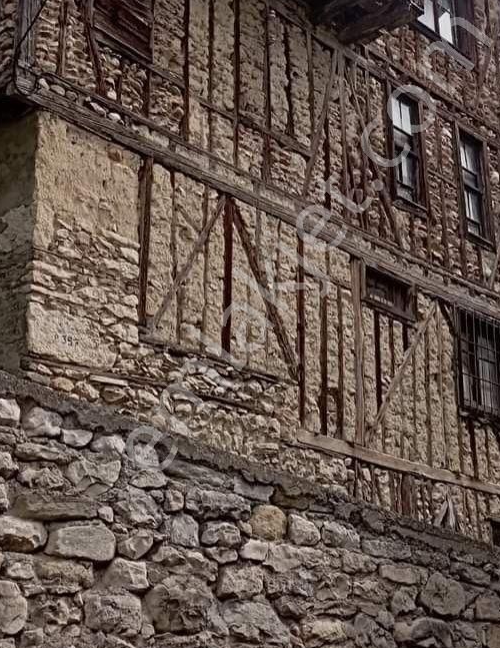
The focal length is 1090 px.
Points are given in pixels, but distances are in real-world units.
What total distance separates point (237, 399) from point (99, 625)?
4.58m

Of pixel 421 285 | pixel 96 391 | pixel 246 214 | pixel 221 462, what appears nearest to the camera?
pixel 221 462

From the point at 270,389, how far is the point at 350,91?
13.4 feet

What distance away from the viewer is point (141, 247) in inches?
376

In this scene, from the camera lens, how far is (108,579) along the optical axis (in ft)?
18.8

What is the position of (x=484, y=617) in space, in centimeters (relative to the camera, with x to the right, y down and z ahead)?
(169, 211, 787)

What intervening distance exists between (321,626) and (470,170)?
904cm

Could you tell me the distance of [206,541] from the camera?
6244 mm

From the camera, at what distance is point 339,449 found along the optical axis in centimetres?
1091

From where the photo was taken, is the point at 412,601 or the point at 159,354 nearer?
the point at 412,601

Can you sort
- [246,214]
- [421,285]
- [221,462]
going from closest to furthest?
[221,462]
[246,214]
[421,285]

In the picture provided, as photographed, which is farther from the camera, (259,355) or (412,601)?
(259,355)

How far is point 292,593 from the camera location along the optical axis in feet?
21.7

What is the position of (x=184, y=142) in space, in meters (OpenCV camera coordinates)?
(-0.61, -1.71, 10.23)

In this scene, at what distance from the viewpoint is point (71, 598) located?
552 cm

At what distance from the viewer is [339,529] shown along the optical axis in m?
7.04

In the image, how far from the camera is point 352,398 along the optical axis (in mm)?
11285

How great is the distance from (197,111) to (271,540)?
16.9ft

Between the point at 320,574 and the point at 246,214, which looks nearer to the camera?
the point at 320,574

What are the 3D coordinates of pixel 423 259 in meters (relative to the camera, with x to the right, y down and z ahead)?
(2.08, -0.78, 12.91)

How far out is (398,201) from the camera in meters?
12.9

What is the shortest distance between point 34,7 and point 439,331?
19.9 feet

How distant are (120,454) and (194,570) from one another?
792 millimetres
